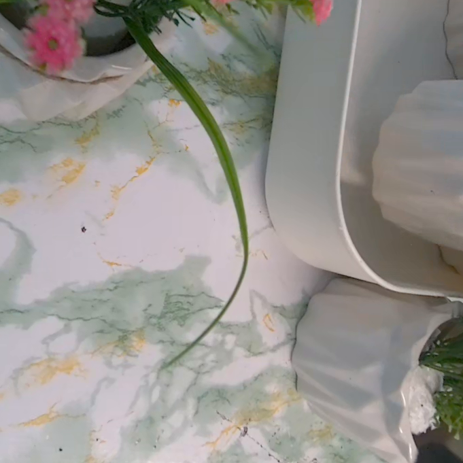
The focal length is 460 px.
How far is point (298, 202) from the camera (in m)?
0.232
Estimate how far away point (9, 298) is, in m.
0.220
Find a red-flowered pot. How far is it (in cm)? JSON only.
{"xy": [357, 369], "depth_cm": 24.0}
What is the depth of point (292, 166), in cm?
23.8
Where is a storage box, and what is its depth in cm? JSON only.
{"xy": [306, 123], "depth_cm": 23.2}
